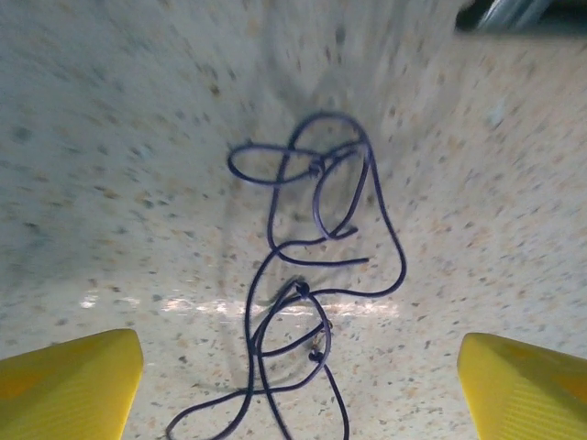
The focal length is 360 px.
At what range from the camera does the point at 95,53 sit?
0.312 ft

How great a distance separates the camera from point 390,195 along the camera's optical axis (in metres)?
0.127

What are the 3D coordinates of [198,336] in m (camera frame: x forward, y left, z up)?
(0.126, 0.034, -0.042)

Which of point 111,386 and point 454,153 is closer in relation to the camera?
point 111,386

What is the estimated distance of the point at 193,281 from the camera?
0.393 feet

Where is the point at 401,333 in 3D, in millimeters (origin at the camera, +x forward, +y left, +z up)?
(146, -44, -47)

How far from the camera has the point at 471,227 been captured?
138 millimetres

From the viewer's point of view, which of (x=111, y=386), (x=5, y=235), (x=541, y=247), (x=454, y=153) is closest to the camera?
(x=111, y=386)

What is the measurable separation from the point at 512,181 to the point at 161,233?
5.10 inches

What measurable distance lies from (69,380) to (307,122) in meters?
0.090

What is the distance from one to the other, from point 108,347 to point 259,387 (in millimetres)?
74

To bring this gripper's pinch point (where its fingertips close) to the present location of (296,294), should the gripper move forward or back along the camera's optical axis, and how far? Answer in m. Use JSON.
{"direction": "forward", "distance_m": 0.036}

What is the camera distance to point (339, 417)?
15.2 centimetres

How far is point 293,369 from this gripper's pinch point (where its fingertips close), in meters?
0.052

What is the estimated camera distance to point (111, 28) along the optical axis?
94 millimetres

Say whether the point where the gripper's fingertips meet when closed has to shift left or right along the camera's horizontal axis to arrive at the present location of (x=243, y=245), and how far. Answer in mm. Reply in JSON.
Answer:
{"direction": "left", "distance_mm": 18}

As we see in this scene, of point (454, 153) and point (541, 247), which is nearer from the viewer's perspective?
point (454, 153)

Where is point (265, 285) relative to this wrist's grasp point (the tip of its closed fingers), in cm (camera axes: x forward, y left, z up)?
(3.3, 1.1, 1.1)

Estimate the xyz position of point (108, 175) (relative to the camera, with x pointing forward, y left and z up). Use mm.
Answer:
(105, 55, 13)

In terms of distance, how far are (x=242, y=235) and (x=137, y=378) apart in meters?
0.051

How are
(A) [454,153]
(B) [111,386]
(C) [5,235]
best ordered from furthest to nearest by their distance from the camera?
(A) [454,153] > (C) [5,235] > (B) [111,386]

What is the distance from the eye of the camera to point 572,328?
0.551ft

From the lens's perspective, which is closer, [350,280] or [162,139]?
[162,139]

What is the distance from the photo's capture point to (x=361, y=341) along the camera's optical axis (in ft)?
0.468

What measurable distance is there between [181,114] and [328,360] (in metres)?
0.106

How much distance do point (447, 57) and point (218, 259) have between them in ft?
0.332

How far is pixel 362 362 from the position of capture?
0.479 ft
